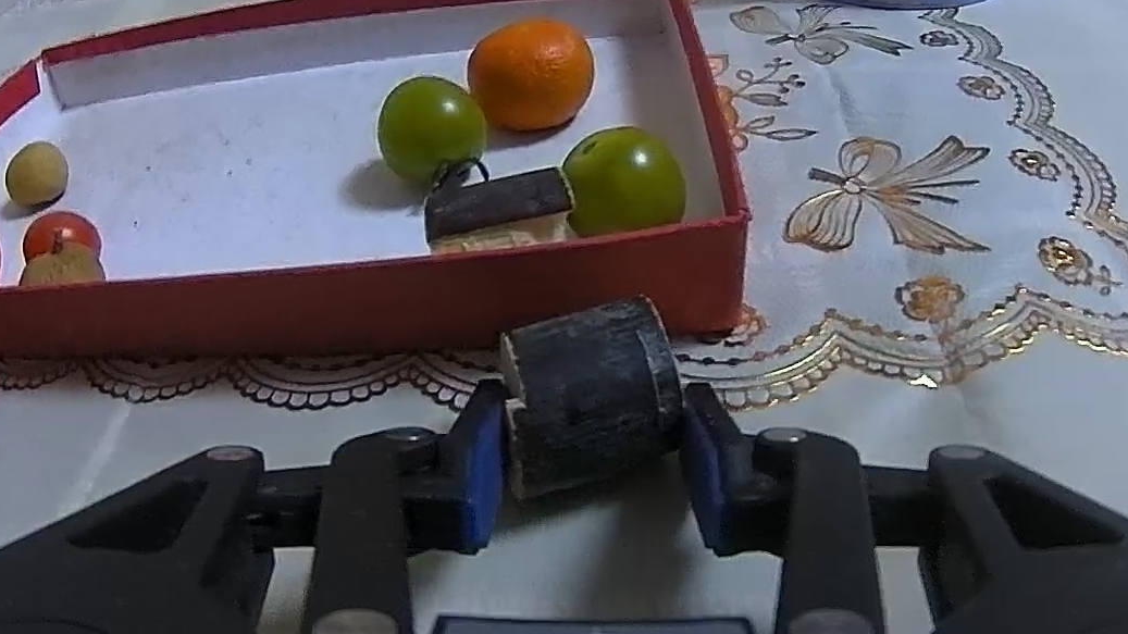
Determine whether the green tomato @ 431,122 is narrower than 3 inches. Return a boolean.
true
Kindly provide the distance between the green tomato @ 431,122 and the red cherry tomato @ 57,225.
0.131 metres
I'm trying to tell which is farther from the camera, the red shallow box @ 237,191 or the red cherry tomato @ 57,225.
the red shallow box
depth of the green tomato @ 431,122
0.242 metres
